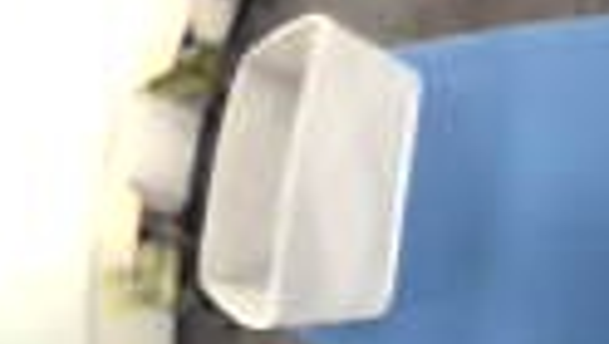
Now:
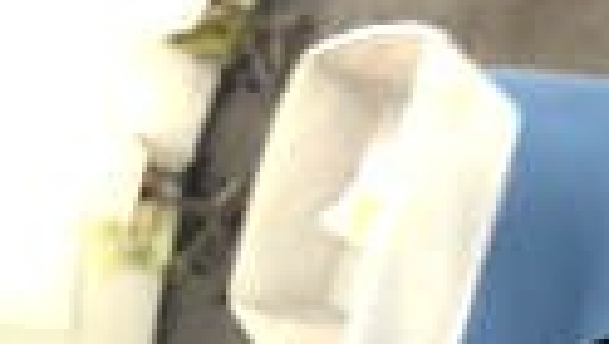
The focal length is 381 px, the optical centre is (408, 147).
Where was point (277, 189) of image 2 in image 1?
[231, 178]
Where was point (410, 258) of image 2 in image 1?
[325, 204]
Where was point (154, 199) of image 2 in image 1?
[153, 239]
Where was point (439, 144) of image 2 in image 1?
[338, 106]
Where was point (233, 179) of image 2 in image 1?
hidden
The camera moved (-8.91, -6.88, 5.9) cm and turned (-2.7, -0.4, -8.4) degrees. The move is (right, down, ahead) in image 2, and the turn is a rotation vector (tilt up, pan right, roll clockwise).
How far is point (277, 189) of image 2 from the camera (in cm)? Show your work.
In image 1: (231, 178)
Lens distortion: too large to triangulate
Depth ≈ 45.9 cm
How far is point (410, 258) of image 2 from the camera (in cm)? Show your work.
In image 1: (325, 204)
Lens distortion: small
With the camera's turn undone = (325, 204) rotated by (2.7, 0.4, 8.4) degrees = (322, 173)
Shift in x = 322 - 410 = -88 px
Pixels from centre = 322 - 408 = -86 px
Depth = (focal length · move right - pixels from centre · move ahead) / shift = (381 · (-8.91) - (-86) · 5.9) / (-88) = (-3394.71 - (-507.4)) / (-88) = -2887.31 / (-88) = 32.8 cm
